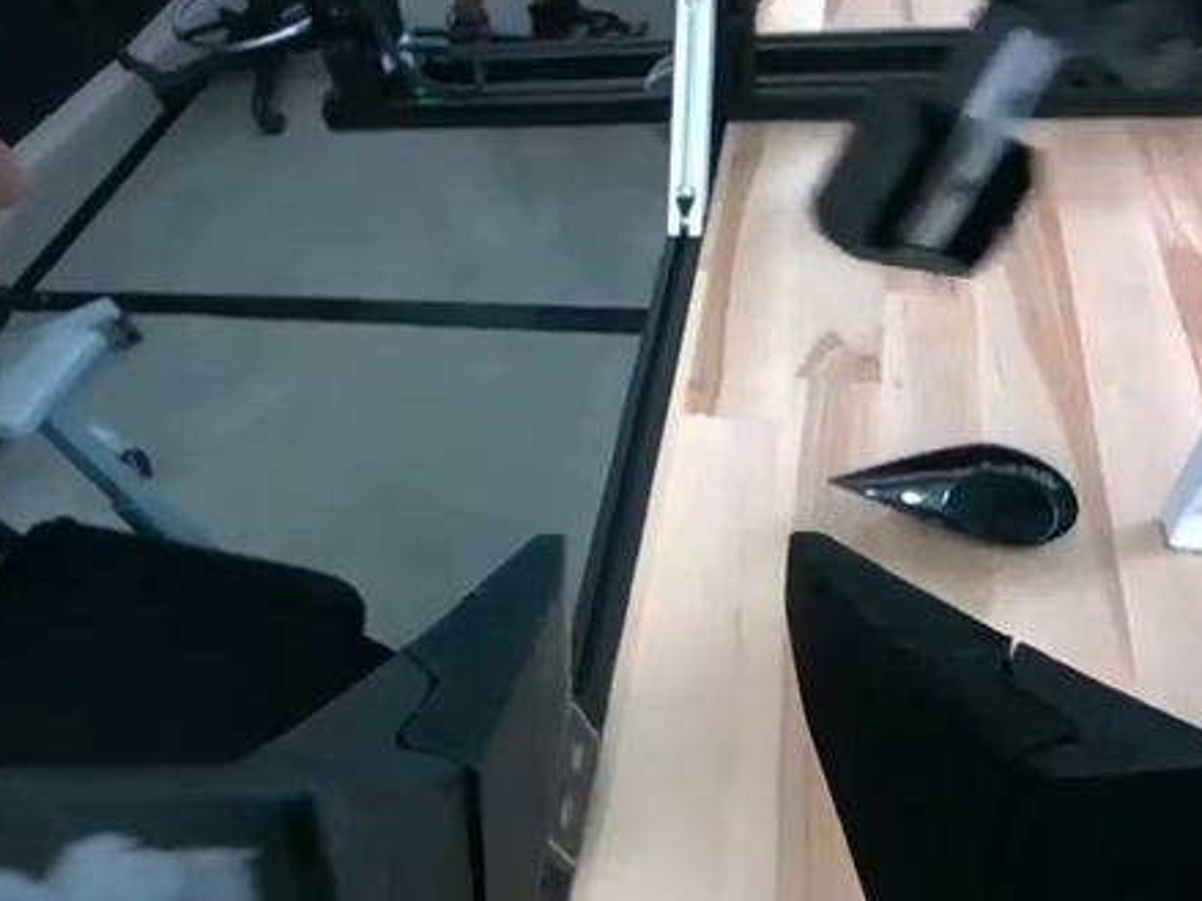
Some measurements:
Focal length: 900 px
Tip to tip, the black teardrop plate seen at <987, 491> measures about 7.7 centimeters.
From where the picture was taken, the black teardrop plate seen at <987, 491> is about 35.1 centimeters away.
